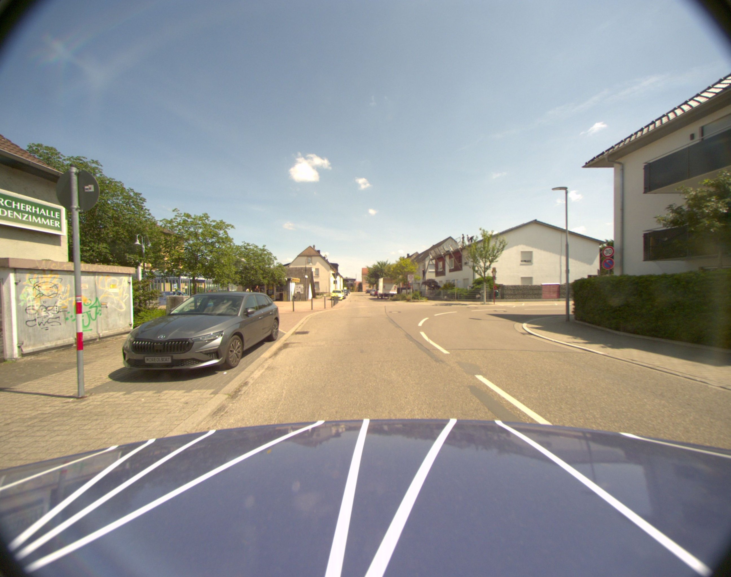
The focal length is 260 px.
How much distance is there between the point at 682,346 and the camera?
6.73m

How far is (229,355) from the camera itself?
16.1 ft

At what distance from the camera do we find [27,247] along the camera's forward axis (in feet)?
24.0

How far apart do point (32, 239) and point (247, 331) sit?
304 inches

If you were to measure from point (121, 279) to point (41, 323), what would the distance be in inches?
90.5

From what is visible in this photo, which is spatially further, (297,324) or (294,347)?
(297,324)

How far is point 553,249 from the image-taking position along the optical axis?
2853 cm

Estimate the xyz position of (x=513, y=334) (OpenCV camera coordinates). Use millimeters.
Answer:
(5516, 1627, 9644)

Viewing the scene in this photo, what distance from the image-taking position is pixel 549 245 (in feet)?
93.4

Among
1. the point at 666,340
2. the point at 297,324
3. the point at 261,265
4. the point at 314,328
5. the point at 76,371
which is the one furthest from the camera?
the point at 261,265

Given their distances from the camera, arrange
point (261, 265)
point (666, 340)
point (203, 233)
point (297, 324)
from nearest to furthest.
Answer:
point (666, 340)
point (297, 324)
point (203, 233)
point (261, 265)

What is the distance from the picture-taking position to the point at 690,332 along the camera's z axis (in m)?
6.63

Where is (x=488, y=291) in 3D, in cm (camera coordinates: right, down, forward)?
(1251, 2, 2636)

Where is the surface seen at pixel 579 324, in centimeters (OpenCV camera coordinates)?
(935, 145, 1128)

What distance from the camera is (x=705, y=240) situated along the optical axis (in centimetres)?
674

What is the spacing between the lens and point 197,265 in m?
16.8

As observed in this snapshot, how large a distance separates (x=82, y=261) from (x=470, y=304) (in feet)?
86.1

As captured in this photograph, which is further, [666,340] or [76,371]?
[666,340]

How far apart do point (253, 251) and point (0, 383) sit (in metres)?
19.0

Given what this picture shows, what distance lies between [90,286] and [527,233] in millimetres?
33760

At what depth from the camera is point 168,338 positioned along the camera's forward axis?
14.2 ft

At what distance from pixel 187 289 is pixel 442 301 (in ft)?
85.7

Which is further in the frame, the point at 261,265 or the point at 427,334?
the point at 261,265
